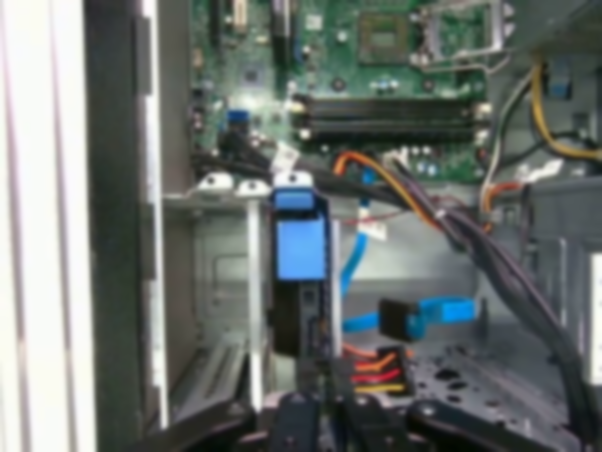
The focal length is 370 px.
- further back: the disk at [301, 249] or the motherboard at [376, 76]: motherboard
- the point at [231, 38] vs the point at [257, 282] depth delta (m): 0.133
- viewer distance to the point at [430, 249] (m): 0.334
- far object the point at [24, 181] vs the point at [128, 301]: point at [24, 181]
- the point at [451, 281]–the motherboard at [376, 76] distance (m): 0.190
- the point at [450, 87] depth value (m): 0.313
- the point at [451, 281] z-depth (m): 0.335
